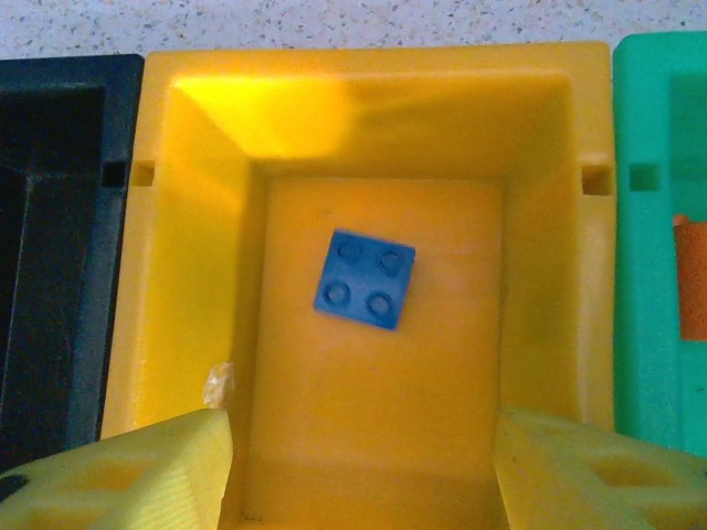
1. Identify whichever of the spot at x=274, y=511 and the yellow bin near x=541, y=276 lies farther from the camera. Tell me briefly.
I think the spot at x=274, y=511.
2. From where the camera sits, does the spot at x=87, y=474 lie nearer than the blue brick near x=363, y=279?
Yes.
3. The spot at x=386, y=218 — depth? Tell me briefly.
Estimated at 179 mm.
4. How far away does the spot at x=473, y=244 sit from the point where this was shot? Tell me briefly.
About 173 mm from the camera.
5. Is distance camera to the spot at x=509, y=30 smaller than 300 mm?
Yes.
6. From the camera, how far is the spot at x=106, y=189? Tell me briefly.
It's about 114 mm away.
7. What's the distance from my viewpoint to the spot at x=506, y=256? Tell me briefly.
Roughly 167 mm from the viewpoint.
8. If you stretched a string from the blue brick near x=363, y=279 straight to the yellow bin near x=541, y=276, how long would it be? Tell me briefly.
Straight line: 61 mm.
